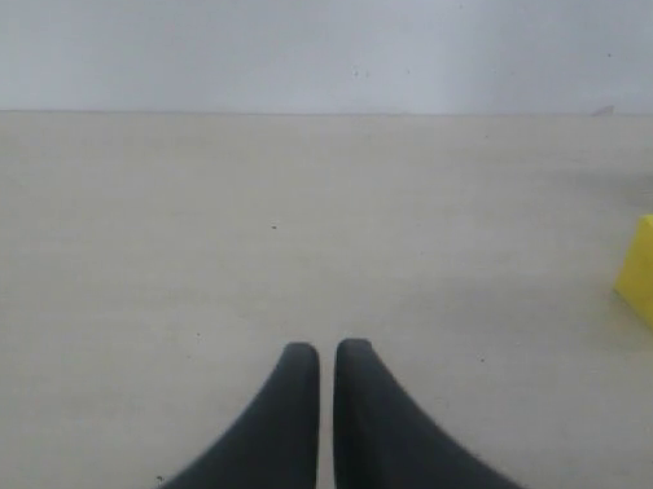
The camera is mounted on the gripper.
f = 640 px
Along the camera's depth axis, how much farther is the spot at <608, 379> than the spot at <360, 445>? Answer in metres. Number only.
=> 0.283
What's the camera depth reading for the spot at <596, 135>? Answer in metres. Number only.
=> 0.665
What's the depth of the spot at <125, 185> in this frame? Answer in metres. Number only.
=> 0.536
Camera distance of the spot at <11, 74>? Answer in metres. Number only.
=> 0.639
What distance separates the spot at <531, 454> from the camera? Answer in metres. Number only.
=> 0.319
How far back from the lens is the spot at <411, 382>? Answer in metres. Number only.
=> 0.357
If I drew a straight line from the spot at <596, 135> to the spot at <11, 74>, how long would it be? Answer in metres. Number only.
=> 0.596
